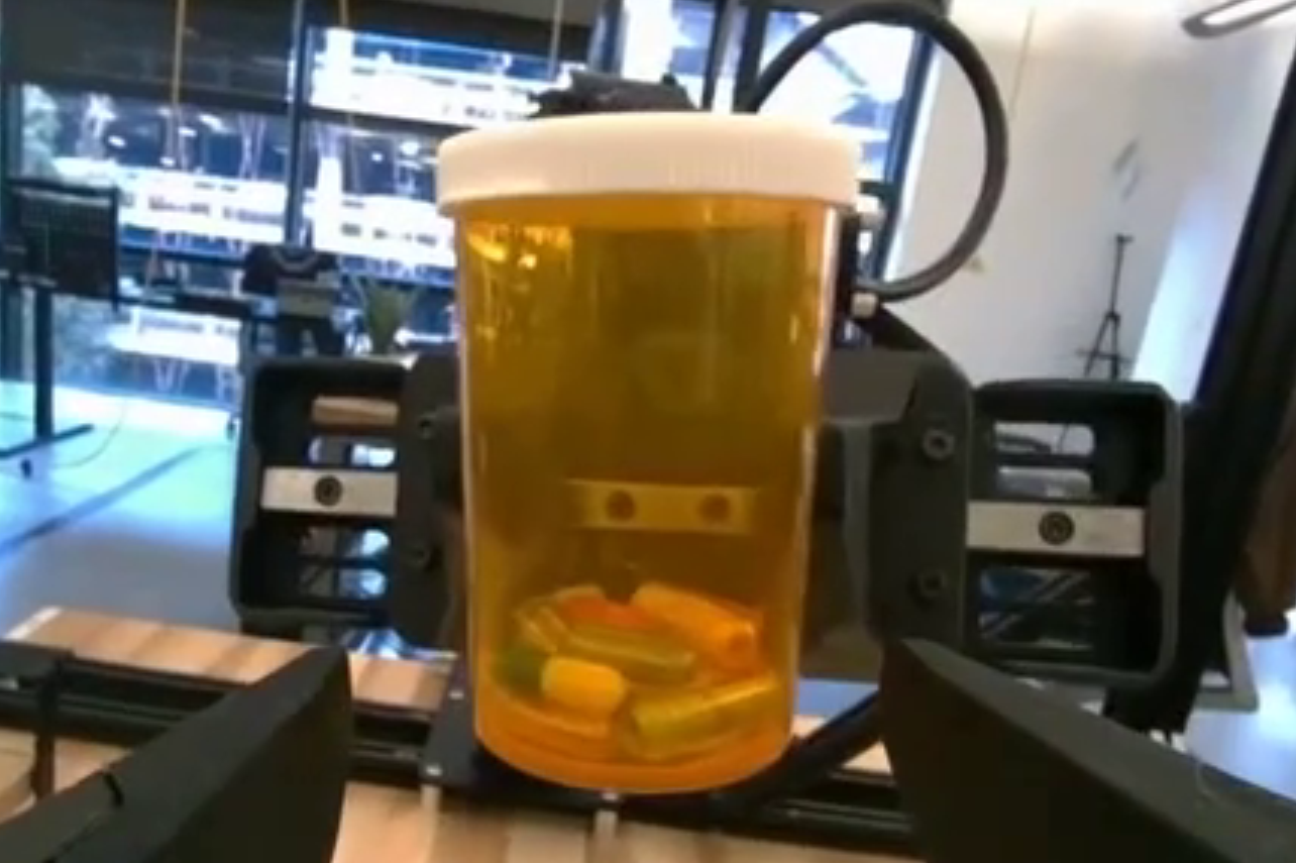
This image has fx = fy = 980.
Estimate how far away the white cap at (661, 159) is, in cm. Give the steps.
Actual size ≈ 4.2 cm
Edge pixels: (440, 163), (857, 157)
Size in the image = sqrt((857 - 440)^2 + (163 - 157)^2) = 417 px
Depth = focal length * actual size / size in the image = 980 * 4.2 / 417 = 9.9 cm
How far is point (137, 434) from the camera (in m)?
4.459
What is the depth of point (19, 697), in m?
0.638
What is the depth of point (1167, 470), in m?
0.184
